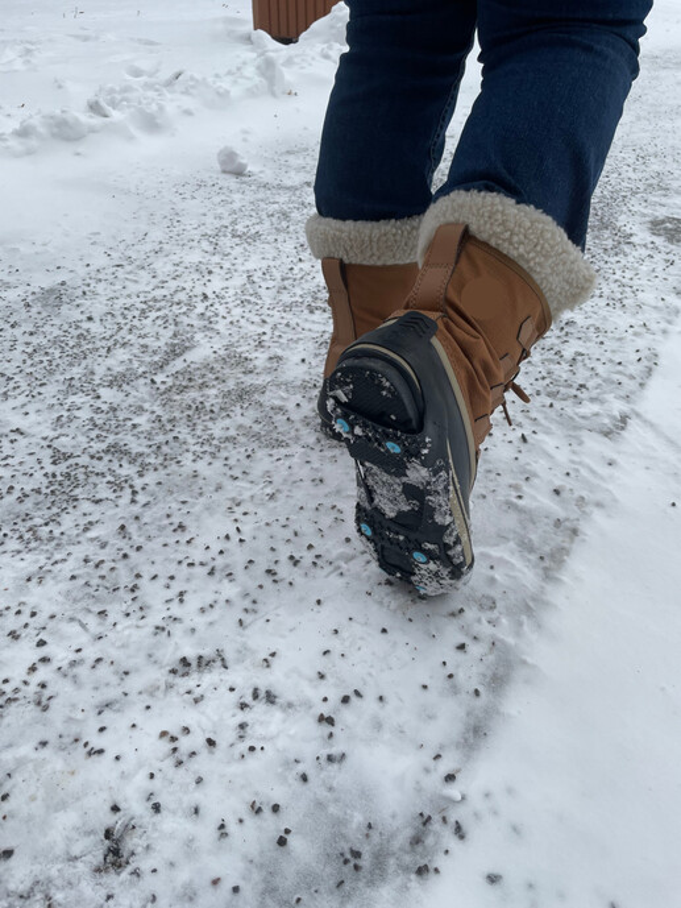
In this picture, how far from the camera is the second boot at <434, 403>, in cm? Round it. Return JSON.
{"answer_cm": 80}
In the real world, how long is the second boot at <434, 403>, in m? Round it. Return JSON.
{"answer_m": 0.31}
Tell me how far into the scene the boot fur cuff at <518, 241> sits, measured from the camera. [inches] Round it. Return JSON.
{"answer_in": 33}
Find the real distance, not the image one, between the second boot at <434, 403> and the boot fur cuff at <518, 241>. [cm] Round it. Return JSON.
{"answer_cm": 17}
